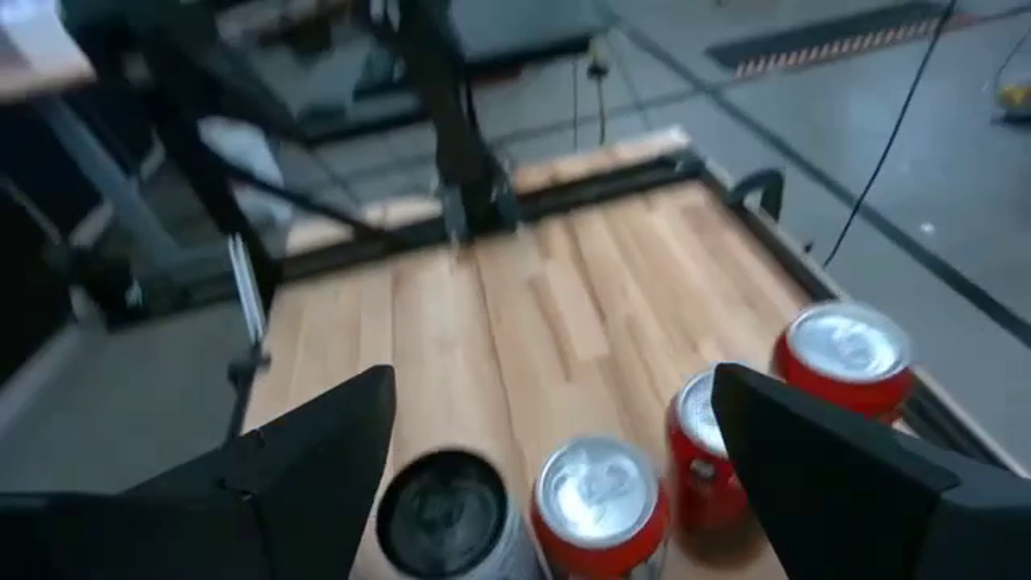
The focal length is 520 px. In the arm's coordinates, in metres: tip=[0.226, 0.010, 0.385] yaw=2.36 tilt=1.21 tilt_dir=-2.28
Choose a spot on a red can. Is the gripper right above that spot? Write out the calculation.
Red can: at (843, 352)
Where the gripper would land: below the image
Gap right in the image ≈ 0.137 m
Gap up in the image ≈ 0.110 m
Image right, in the arm's axes = (cos(yaw), sin(yaw)) = (cos(2.36), sin(2.36)) = (-0.710, 0.704)
Image up, in the arm's axes = (-sin(yaw), cos(yaw)) = (-0.704, -0.710)
Move = gap right × image right + gap up × image up = 0.137 × (-0.710, 0.704) + 0.110 × (-0.704, -0.710) = (-0.175, 0.018) m
New position = tip + move = (0.226, 0.010) + (-0.175, 0.018) = (0.051, 0.028) m
Distance to move = √((-0.175)² + 0.018²) = 0.176 m
Lined up (within 0.02 m)? 0.176 ≥ 0.02, so no
